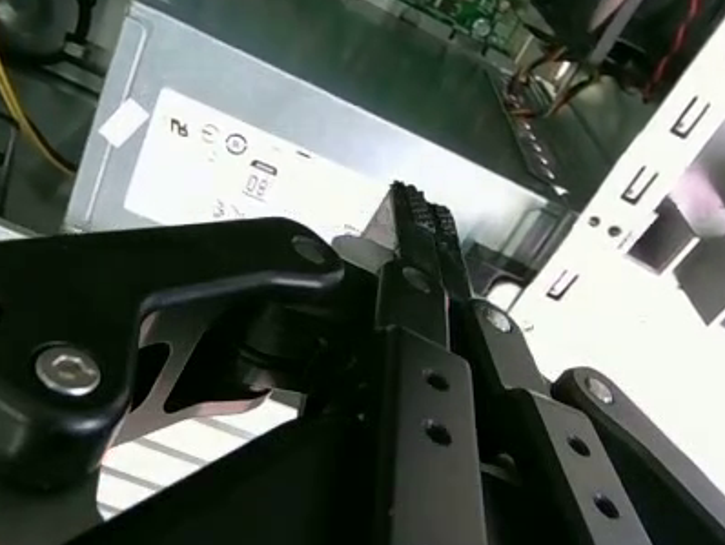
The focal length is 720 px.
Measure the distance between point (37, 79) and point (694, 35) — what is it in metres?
0.30

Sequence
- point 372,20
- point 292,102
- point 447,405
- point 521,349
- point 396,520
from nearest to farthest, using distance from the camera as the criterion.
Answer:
point 396,520 → point 447,405 → point 521,349 → point 292,102 → point 372,20

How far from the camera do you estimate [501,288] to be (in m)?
0.22

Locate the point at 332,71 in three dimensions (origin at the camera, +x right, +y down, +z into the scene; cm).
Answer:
(-0.9, -6.2, 22.3)

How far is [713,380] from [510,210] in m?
0.30

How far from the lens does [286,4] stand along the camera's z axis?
26.7 cm

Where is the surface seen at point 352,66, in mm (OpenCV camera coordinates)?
(-3, -68, 238)

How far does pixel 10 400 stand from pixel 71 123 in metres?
0.29

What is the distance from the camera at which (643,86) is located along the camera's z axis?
20.3 centimetres

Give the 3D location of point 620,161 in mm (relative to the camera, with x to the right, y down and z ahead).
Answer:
(71, -30, 198)

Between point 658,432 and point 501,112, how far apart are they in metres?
0.19

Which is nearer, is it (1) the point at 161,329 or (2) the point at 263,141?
(1) the point at 161,329

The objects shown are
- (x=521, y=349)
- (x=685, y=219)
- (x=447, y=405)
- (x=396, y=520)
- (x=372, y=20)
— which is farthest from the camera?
(x=685, y=219)

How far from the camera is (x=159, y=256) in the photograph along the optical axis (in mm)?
97

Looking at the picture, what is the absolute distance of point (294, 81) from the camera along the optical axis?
0.670ft

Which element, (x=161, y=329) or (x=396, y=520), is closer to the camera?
(x=396, y=520)

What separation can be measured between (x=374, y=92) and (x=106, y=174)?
0.09 meters

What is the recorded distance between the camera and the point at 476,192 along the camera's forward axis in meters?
0.22

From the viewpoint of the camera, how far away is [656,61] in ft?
0.64

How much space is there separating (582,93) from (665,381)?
251mm

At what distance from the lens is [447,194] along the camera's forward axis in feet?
0.72

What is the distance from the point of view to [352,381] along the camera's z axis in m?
0.11

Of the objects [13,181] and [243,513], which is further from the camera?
[13,181]
